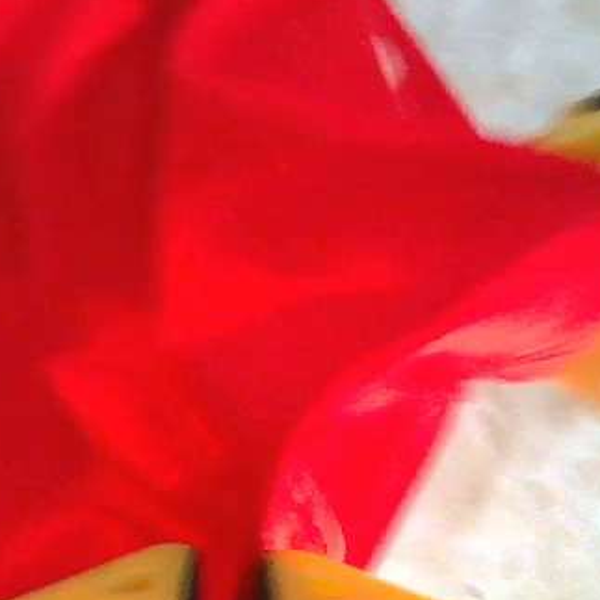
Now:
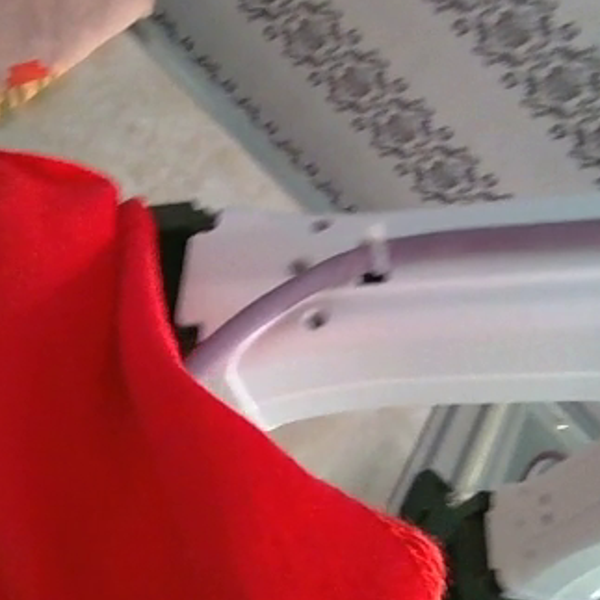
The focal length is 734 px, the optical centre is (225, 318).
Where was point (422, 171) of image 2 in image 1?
out of view
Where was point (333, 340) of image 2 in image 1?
out of view
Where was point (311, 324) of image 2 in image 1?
out of view
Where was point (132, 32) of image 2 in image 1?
out of view
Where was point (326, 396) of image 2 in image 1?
moved
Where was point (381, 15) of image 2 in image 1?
out of view
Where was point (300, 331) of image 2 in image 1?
out of view
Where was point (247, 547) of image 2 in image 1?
on the gripper
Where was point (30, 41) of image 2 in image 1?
out of view
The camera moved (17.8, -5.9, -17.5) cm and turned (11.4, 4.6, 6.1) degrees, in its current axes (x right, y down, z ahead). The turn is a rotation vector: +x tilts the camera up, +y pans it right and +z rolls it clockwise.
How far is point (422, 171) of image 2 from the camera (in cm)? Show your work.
Same point in image 1: out of view, so can't triangulate
Depth ≈ 69.4 cm
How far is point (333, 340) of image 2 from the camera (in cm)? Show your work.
Same point in image 1: out of view, so can't triangulate
Depth ≈ 20.8 cm
